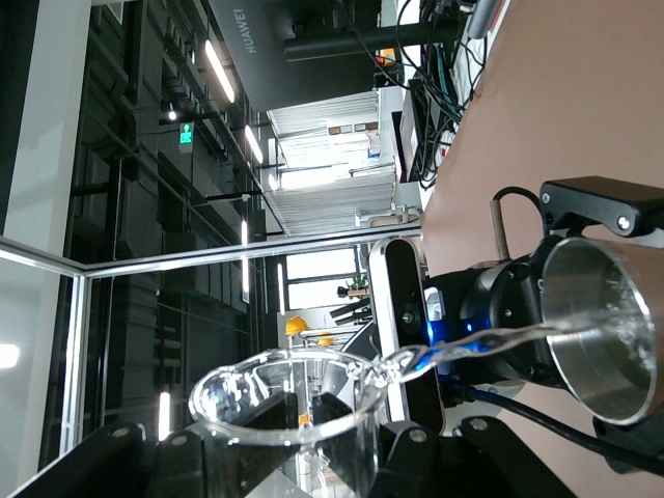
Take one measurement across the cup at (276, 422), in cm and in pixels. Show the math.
True size ≈ 4.7 cm
Edges: (199, 422), (378, 422)
Size in the image = 378 - 199 = 179 px
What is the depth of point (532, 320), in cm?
18.8
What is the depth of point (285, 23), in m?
0.78
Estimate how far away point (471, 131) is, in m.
0.72
